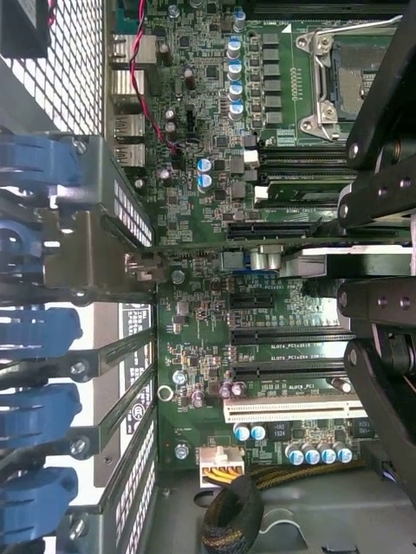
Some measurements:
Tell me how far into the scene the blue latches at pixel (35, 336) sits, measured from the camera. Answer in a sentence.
The estimated depth of the blue latches at pixel (35, 336) from the camera is 7.9 cm.
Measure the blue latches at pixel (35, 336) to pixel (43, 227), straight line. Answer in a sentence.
In the real scene, the blue latches at pixel (35, 336) and pixel (43, 227) are separated by 2.9 cm, point to point.
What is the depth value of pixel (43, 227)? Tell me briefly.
The picture puts pixel (43, 227) at a depth of 8.9 cm.
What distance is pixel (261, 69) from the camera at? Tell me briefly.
The camera sees pixel (261, 69) at a depth of 21.4 cm.
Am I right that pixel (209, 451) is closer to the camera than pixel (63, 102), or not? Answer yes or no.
no
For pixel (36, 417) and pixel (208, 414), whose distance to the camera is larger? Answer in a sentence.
Given pixel (36, 417) and pixel (208, 414), the farther one from the lens is pixel (208, 414).
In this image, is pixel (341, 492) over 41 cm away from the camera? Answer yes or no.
no
